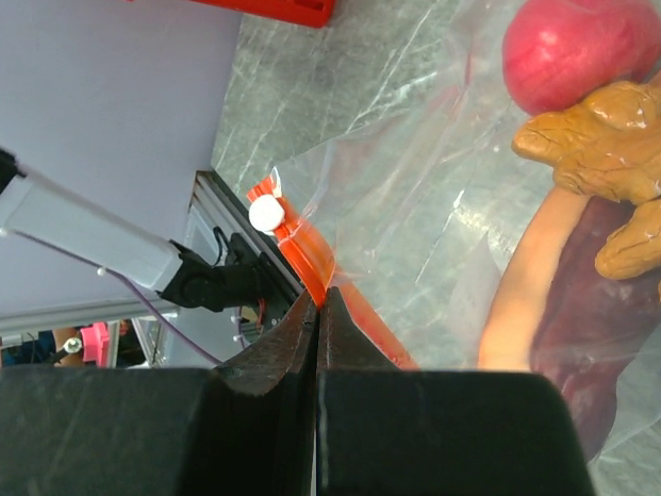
Comparing how far the spot at pixel (x=175, y=297) and the spot at pixel (x=407, y=150) are from the camera, the nearer is the spot at pixel (x=407, y=150).
Looking through the camera, the spot at pixel (x=72, y=20) is about 572 mm away.
Looking through the camera, the spot at pixel (x=561, y=137) is about 231 mm away.
In this photo, of the spot at pixel (x=550, y=365) and the spot at pixel (x=98, y=332), the one closer to the camera is the spot at pixel (x=550, y=365).
The distance between the lens and the spot at pixel (x=451, y=142) is 368 mm.
The distance of the spot at pixel (x=175, y=297) from the spot at pixel (x=561, y=137) is about 469 mm.
